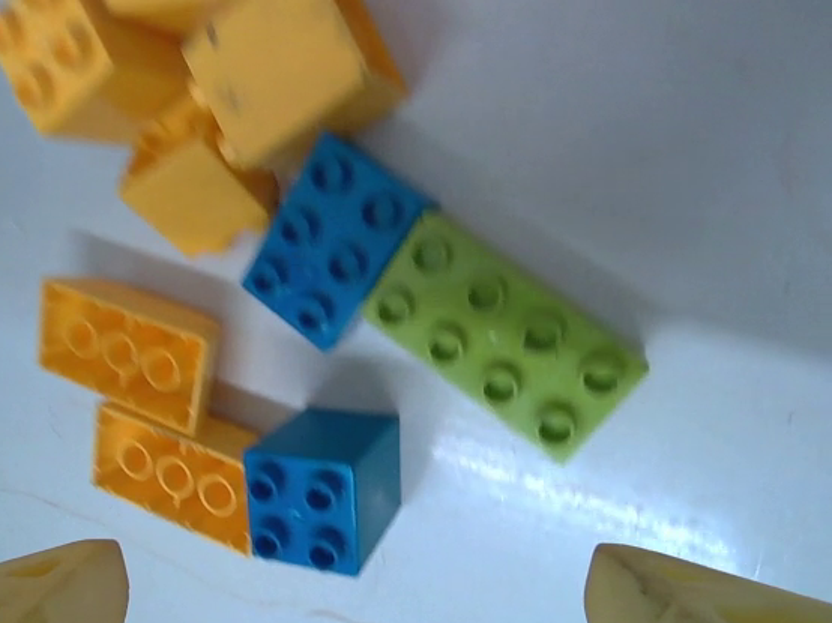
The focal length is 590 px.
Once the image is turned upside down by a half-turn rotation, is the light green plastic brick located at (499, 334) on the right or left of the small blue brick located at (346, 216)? left
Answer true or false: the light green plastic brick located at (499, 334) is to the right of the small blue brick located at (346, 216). true
